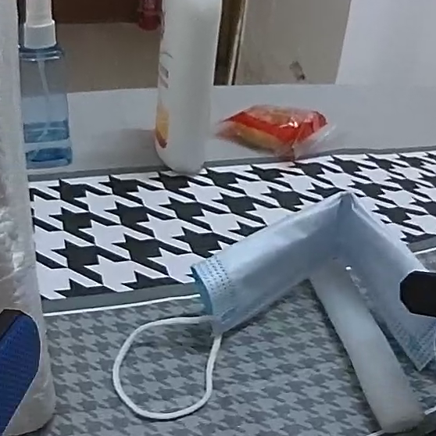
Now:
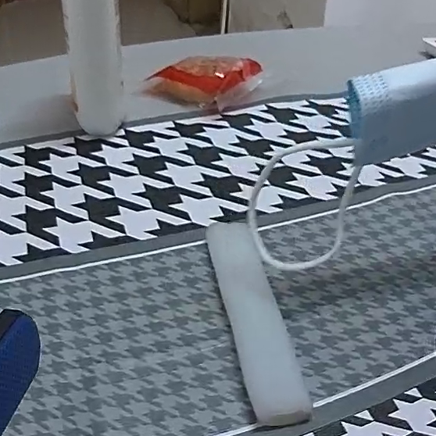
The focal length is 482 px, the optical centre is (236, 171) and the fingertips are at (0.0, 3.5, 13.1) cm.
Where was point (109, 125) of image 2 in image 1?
[196, 163]
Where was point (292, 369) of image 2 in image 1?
[402, 384]
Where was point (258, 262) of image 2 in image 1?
[358, 296]
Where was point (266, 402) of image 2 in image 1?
[386, 413]
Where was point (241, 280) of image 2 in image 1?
[348, 311]
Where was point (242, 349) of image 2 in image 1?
[359, 370]
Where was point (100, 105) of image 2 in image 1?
[192, 143]
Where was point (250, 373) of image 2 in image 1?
[368, 389]
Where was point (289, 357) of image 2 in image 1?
[398, 375]
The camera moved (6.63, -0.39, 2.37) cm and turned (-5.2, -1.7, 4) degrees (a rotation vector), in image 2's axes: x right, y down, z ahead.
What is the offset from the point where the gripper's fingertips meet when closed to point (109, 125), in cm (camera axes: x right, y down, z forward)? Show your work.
In image 1: (196, 163)
Lens distortion: small
Corrected for the turn = (196, 163) rotated by (5.2, 1.7, -4) degrees = (208, 121)
Shift in x = 208 - 109 = 99 px
Pixels from centre = 208 - 236 = -28 px
Depth = (focal length * move right - pixels from centre * move ahead) / shift = (482 * 6.63 - (-28) * 2.37) / 99 = (3195.66 - (-66.36)) / 99 = 3262.02 / 99 = 32.9 cm
Right of the camera ~ -8.9 cm
Down from the camera ~ -3.2 cm
Offset = (right, down, depth) - fingertips = (-8.9, -3.2, 32.9) - (0.0, 3.5, 13.1) = (-8.9, -6.7, 19.8) cm
Between the fingers? no
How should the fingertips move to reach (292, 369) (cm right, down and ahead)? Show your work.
In image 1: (402, 384)
Lens distortion: too large to triangulate
Depth by eye ~ 17.5 cm
Right of the camera ~ 2.2 cm
Down from the camera ~ 7.7 cm
Offset = (right, down, depth) - fingertips = (2.2, 7.7, 17.5) - (0.0, 3.5, 13.1) = (2.2, 4.2, 4.4) cm
Between the fingers? no
